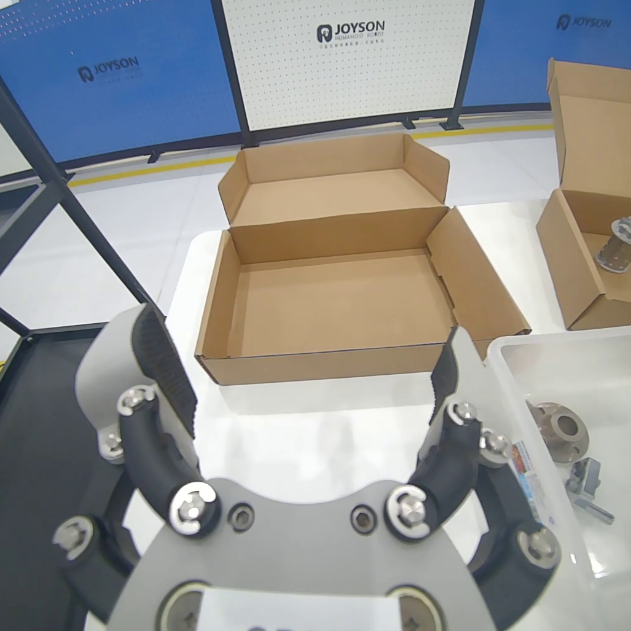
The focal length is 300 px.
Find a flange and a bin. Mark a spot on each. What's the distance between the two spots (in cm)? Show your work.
Flange: at (560, 429), depth ≈ 25.6 cm
Bin: at (513, 349), depth ≈ 24.5 cm
Gap across the image ≈ 9.6 cm
Depth gap = 25.6 - 24.5 = 1.1 cm
Total distance = sqrt(gap across the image^2 + depth gap^2) = sqrt(9.6^2 + 1.1^2) = 9.7 cm
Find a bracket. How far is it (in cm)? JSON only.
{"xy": [588, 480], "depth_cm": 23.1}
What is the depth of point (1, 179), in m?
1.886
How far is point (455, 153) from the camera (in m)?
1.748
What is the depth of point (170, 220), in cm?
155.1
